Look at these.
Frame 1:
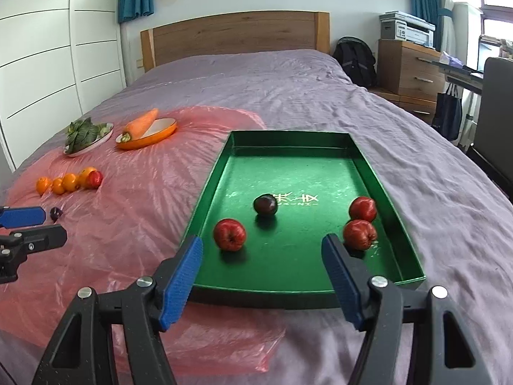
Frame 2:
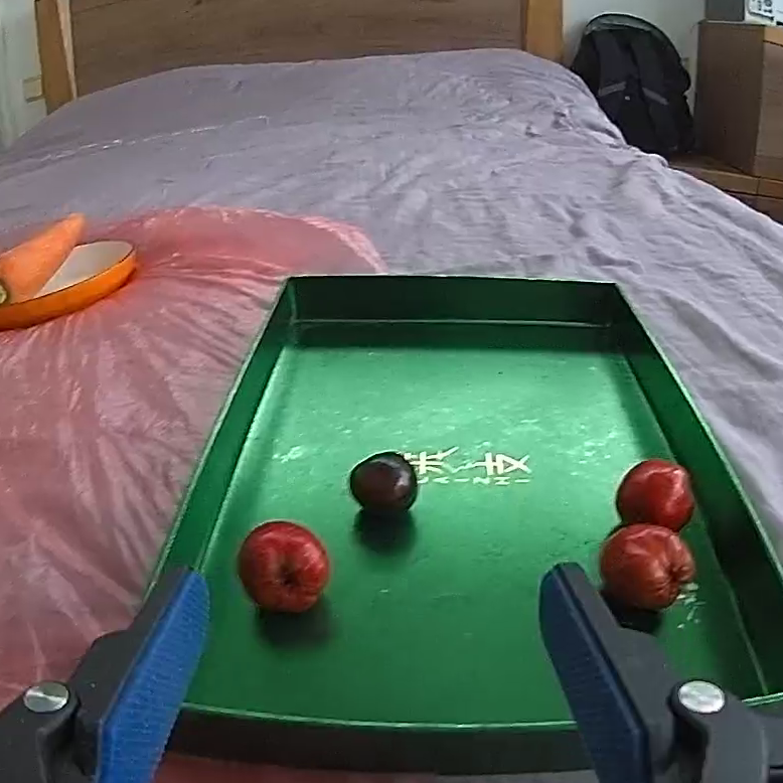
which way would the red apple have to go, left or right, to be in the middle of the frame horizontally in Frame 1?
left
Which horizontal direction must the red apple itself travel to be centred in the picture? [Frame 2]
left
